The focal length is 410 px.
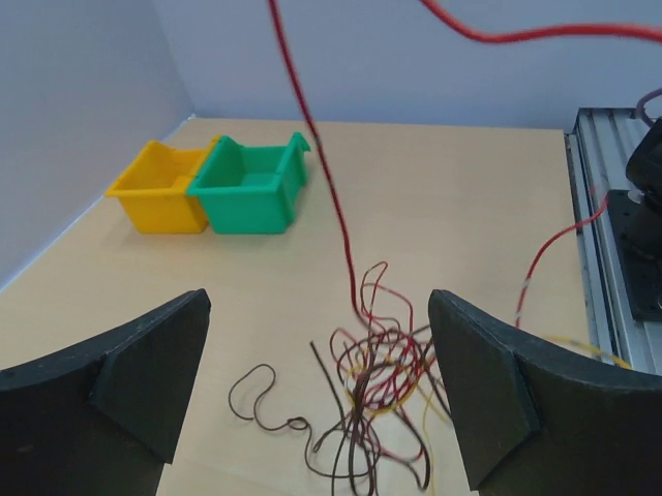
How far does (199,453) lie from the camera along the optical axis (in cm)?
34.8

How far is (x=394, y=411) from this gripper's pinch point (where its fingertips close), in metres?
0.246

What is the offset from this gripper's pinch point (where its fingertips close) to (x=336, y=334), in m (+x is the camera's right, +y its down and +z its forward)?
(0.009, 0.067, 0.269)

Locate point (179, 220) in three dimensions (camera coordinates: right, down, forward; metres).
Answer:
(-0.209, -0.045, 0.547)

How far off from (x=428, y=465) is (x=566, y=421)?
0.970 ft

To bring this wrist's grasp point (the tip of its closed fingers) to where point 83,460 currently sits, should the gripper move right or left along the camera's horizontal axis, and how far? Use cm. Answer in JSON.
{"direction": "left", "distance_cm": 4.2}

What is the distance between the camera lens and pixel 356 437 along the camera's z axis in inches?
13.46

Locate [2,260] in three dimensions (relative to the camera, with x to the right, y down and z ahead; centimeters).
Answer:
(-44.6, 1.0, 53.9)

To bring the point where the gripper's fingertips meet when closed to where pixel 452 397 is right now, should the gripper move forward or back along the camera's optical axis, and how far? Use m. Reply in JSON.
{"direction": "back", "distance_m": 0.025}

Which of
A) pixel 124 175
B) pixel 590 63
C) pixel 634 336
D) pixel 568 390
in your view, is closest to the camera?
pixel 568 390

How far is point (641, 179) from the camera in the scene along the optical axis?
0.374m

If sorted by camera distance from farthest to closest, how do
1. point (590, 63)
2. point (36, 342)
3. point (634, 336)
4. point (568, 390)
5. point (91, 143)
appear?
1. point (91, 143)
2. point (590, 63)
3. point (36, 342)
4. point (634, 336)
5. point (568, 390)

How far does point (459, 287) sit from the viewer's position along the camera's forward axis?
17.38 inches

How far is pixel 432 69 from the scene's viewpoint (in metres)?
0.660

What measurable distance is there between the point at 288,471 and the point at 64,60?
0.635 m

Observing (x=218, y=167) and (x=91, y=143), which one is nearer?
(x=218, y=167)

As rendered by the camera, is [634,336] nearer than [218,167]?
Yes

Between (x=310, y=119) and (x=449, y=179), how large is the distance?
307 millimetres

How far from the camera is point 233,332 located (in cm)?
43.6

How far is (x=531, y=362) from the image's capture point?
0.079m

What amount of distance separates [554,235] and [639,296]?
113mm

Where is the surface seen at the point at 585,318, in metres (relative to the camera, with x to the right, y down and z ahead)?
(0.248, 0.064, 0.395)

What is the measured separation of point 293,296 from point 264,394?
119mm

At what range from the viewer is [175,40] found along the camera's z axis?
762 mm

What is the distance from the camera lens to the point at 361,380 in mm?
378

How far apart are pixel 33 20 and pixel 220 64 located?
0.299 metres

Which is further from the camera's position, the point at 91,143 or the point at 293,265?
the point at 91,143
